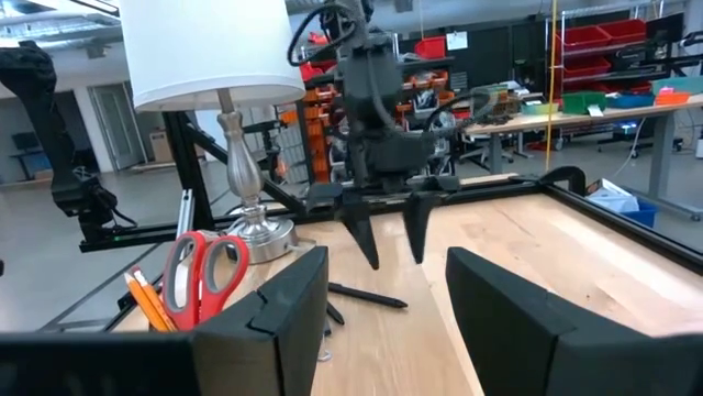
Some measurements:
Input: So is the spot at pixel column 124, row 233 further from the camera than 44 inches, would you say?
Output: No
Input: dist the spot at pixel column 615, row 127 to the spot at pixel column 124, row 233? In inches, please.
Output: 176.6 inches
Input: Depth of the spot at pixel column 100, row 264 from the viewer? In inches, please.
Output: 116.4 inches
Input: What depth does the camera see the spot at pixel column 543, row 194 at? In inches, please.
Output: 28.3 inches
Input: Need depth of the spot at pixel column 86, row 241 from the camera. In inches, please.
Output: 29.3 inches
